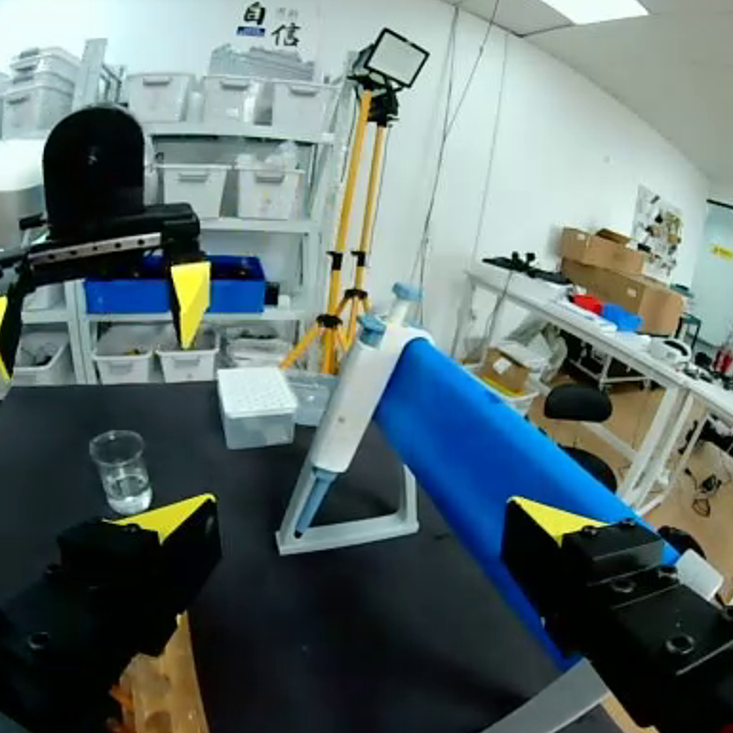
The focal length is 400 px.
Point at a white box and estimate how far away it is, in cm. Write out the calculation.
Pixel: (256, 396)
Endpoints: (221, 410), (295, 404)
Span in pixels = sqrt((295 - 221)^2 + (410 - 404)^2) = 74 px
Physical span ≈ 10.6 cm
Depth = focal length * physical span / span in pixels = 400 * 10.6 / 74 = 57.3 cm
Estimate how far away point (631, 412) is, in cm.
258.4
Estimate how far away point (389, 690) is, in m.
0.26
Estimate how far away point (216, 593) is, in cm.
32.9
